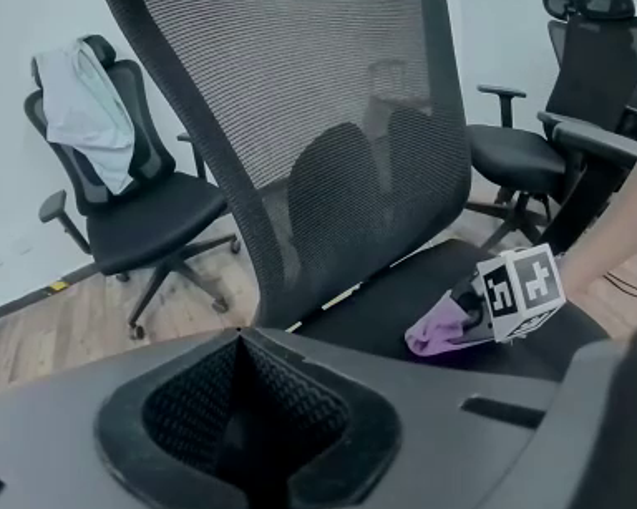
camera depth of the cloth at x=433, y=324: 40.0cm
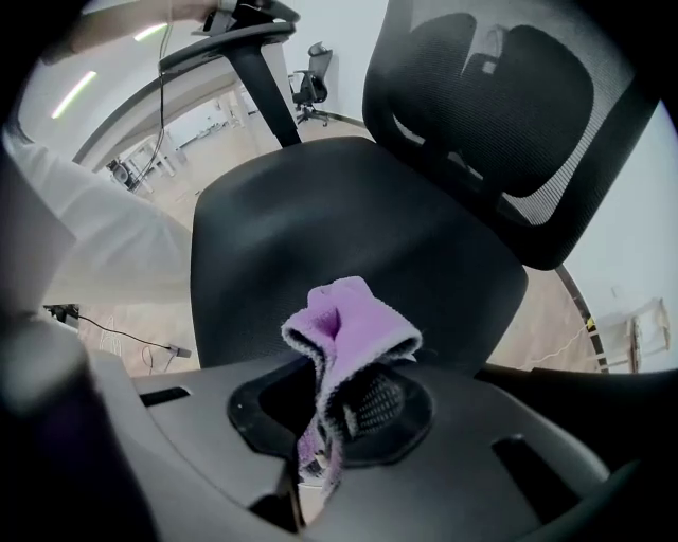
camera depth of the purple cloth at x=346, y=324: 9.6cm
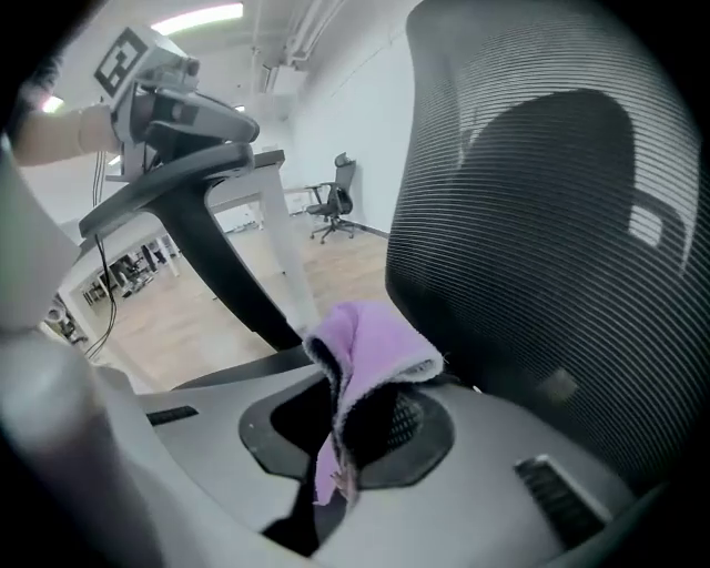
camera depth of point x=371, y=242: 193.6cm
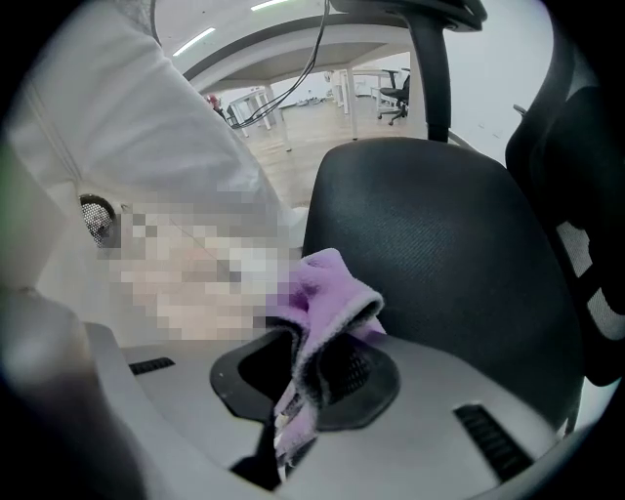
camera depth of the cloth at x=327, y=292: 9.6cm
